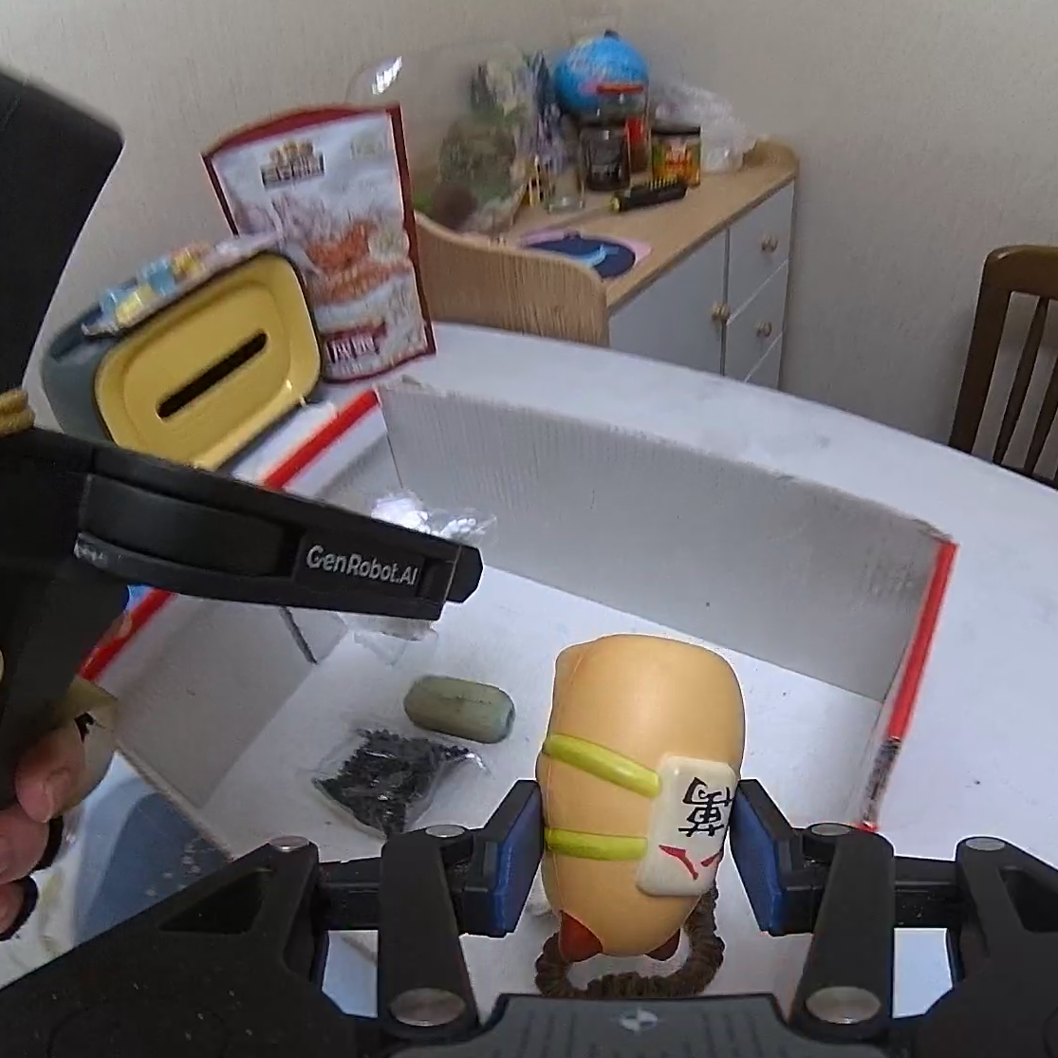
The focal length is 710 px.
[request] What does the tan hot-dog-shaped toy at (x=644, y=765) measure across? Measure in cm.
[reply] Approximately 3.7 cm.
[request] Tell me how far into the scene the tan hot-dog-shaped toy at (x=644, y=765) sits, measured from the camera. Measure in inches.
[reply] Looks like 5.1 in.
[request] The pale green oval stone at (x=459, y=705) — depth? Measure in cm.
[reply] I'd say 30.9 cm.
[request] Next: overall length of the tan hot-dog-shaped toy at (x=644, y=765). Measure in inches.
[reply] It's about 2.5 in long.
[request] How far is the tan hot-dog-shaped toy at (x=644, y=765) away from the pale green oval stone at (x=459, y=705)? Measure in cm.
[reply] 19.8 cm
